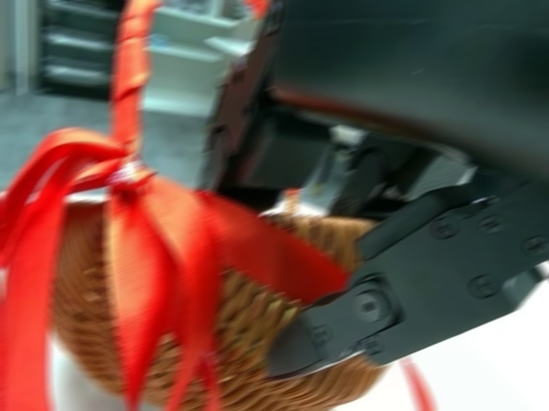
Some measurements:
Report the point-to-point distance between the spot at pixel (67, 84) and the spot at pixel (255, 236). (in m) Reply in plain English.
Between the spot at pixel (67, 84) and the spot at pixel (255, 236), the distance is 2.732 meters.
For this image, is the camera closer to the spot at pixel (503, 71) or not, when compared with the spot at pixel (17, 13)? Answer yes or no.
yes
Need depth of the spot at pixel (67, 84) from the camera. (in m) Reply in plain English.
Relative to the camera, the spot at pixel (67, 84) sits at a depth of 2.469 meters.
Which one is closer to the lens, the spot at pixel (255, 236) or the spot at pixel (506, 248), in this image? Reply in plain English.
Out of the spot at pixel (255, 236) and the spot at pixel (506, 248), closest to the camera is the spot at pixel (506, 248).
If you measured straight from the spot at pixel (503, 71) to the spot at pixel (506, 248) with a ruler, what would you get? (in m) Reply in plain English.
A straight line from the spot at pixel (503, 71) to the spot at pixel (506, 248) would be 0.030 meters long.
